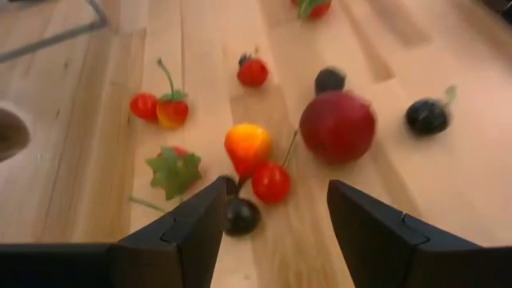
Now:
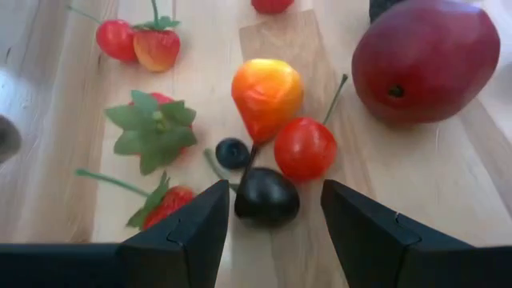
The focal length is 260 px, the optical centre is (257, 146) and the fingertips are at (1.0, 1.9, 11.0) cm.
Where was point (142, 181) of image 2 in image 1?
[163, 205]
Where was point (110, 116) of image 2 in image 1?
[149, 164]
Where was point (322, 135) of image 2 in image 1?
[281, 174]
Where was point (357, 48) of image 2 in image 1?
[301, 119]
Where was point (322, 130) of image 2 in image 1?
[281, 170]
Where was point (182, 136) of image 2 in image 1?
[192, 175]
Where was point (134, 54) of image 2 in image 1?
[156, 117]
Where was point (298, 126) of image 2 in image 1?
[266, 168]
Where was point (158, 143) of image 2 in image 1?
[177, 180]
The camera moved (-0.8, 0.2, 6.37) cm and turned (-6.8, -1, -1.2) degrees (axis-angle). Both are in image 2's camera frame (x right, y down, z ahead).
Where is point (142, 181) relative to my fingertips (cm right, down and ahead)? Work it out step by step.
Same point in image 1: (163, 205)
Lens distortion: small
Without the rotation = (163, 205) rotated by (6.8, 1, 1.2) degrees = (169, 171)
Shift in x = 169 - 142 = 27 px
Pixels from centre = 169 - 257 = -88 px
Depth = (focal length · move right - pixels from centre · move ahead) / shift = (260 · (-0.8) - (-88) · 6.37) / 27 = (-208 - (-560.56)) / 27 = 352.56 / 27 = 13.1 cm
Right of the camera = (x - centre x) · depth / focal length = (142 - 257) · 13.1 / 260 = -5.8 cm
Down from the camera = (y - centre y) · depth / focal length = (181 - 146) · 13.1 / 260 = 1.8 cm
From the fingertips = (right, down, depth) - fingertips = (-5.8, 1.8, 13.1) - (1.0, 1.9, 11.0) = (-6.8, -0.1, 2.1) cm
Between the fingers? no
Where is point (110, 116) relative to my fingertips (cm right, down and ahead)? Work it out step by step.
Same point in image 1: (149, 164)
Lens distortion: small
Without the rotation = (149, 164) rotated by (6.8, 1, 1.2) degrees = (154, 131)
Shift in x = 154 - 110 = 44 px
Pixels from centre = 154 - 257 = -103 px
Depth = (focal length · move right - pixels from centre · move ahead) / shift = (260 · (-0.8) - (-103) · 6.37) / 44 = (-208 - (-656.11)) / 44 = 448.11 / 44 = 10.2 cm
Right of the camera = (x - centre x) · depth / focal length = (110 - 257) · 10.2 / 260 = -5.8 cm
Down from the camera = (y - centre y) · depth / focal length = (116 - 146) · 10.2 / 260 = -1.2 cm
From the fingertips = (right, down, depth) - fingertips = (-5.8, -1.2, 10.2) - (1.0, 1.9, 11.0) = (-6.8, -3.1, -0.8) cm
Between the fingers? no
